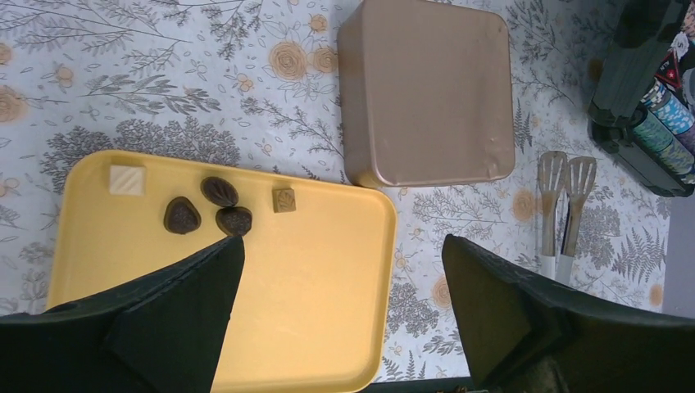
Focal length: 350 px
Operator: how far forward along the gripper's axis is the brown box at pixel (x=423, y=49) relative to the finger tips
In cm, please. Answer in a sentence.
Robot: The forward offset of the brown box at pixel (x=423, y=49) from the gripper's fingertips along the gripper's pointing direction is 25.4 centimeters.
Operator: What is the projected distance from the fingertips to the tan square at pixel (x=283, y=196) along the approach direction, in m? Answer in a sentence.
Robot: The remaining forward travel before the fingers are even with the tan square at pixel (x=283, y=196) is 0.141 meters.
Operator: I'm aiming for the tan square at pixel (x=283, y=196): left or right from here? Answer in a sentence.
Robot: Relative to the gripper, the tan square at pixel (x=283, y=196) is on the left.
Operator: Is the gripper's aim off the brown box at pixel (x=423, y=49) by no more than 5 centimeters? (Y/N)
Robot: N
